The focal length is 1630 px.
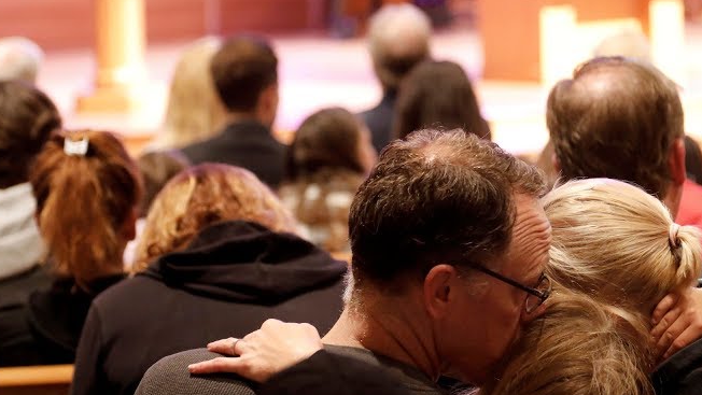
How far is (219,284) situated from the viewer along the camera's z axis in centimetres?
276

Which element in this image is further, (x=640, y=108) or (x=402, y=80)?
(x=402, y=80)

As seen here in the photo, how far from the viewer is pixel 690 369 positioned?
2.02m

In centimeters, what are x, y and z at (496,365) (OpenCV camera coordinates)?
(18, 20, 196)

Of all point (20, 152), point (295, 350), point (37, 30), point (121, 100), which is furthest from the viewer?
point (37, 30)

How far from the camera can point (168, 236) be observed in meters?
3.02

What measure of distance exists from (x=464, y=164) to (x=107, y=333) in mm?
1022

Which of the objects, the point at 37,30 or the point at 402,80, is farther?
the point at 37,30

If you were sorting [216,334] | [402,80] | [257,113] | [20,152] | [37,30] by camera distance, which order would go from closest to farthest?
[216,334] → [20,152] → [257,113] → [402,80] → [37,30]

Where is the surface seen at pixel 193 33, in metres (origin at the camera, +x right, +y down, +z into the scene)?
(-1.38, -1.44, 14.32)

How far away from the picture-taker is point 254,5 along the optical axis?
572 inches

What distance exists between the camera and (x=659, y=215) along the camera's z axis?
84.5 inches

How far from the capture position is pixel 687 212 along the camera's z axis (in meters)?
3.37

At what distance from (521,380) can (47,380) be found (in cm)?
128

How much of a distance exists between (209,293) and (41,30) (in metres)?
10.9

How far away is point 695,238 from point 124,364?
3.36 ft

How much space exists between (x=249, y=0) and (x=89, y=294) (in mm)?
11423

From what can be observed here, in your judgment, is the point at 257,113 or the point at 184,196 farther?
the point at 257,113

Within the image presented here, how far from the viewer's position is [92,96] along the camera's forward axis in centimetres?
863

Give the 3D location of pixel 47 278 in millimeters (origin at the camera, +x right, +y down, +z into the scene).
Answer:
(-647, 172, 3484)

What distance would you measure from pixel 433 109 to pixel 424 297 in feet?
11.1

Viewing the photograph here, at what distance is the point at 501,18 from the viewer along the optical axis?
886cm

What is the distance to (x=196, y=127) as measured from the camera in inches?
213
